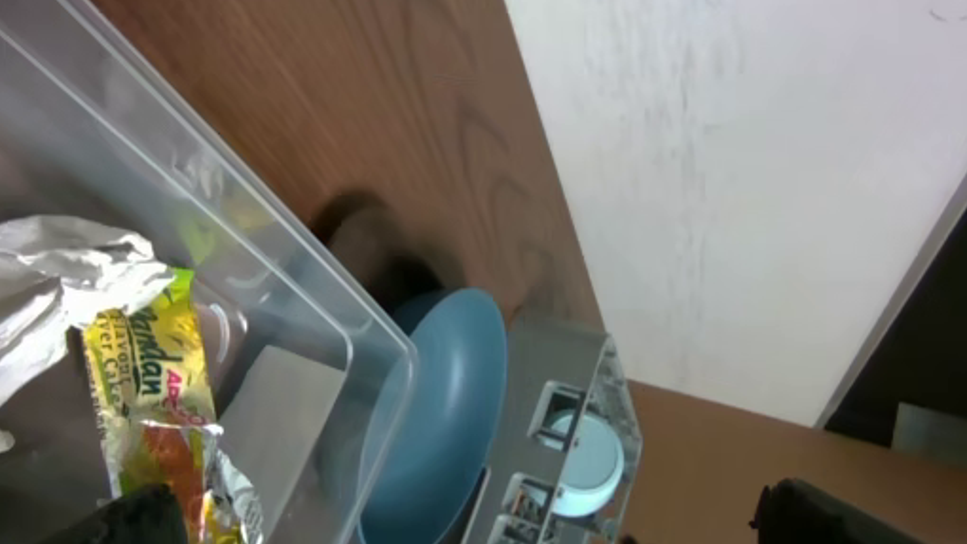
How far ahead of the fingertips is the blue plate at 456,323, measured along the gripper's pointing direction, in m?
0.348
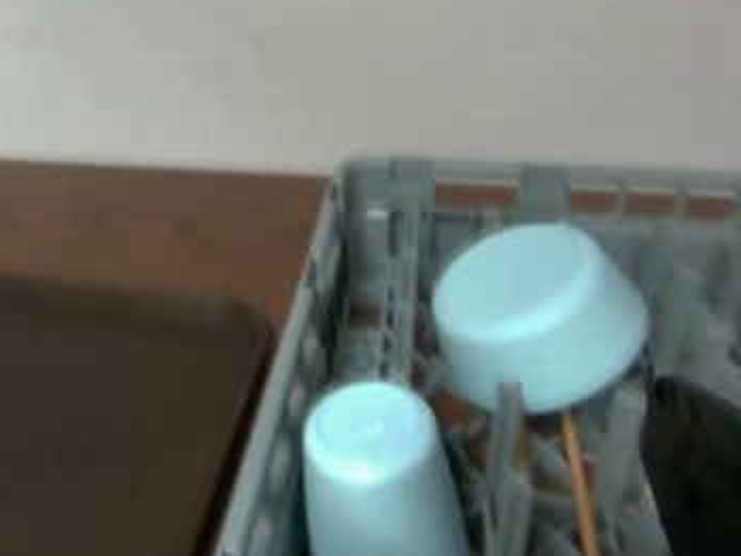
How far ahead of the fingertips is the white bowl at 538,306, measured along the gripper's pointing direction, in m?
0.218
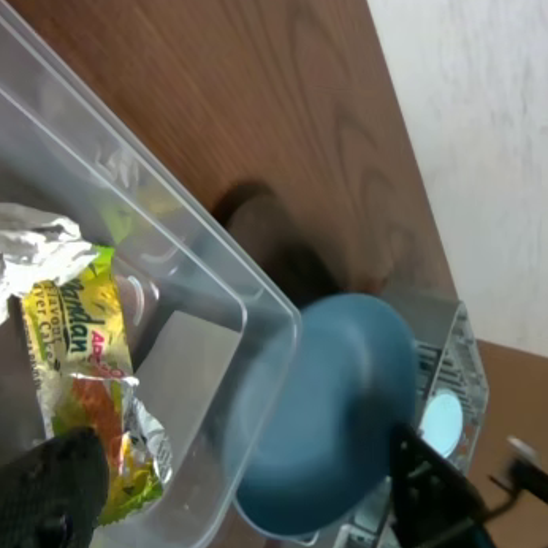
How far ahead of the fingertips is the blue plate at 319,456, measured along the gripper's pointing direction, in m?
0.267
